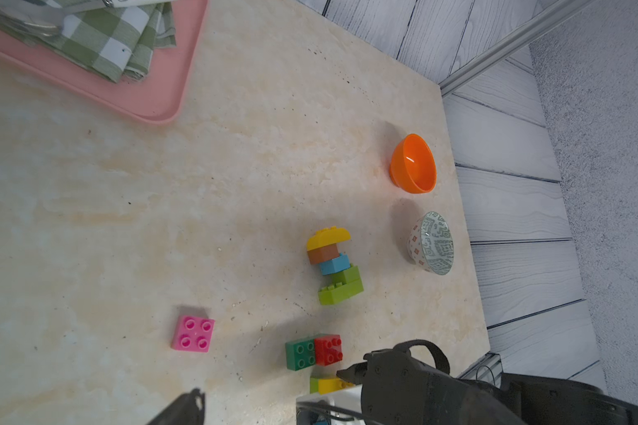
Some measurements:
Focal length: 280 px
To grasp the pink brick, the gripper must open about 35 millimetres.
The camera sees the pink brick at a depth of 280 millimetres.
